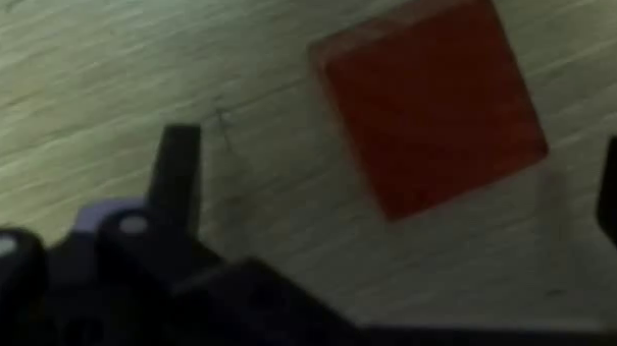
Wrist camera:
Input: Would a 0.02 m slot accommodate the cubic orange block widthwise? Return a boolean.
Output: False
Input: Could you estimate how far the cubic orange block is from the camera (metres)? Number only.
Output: 0.170
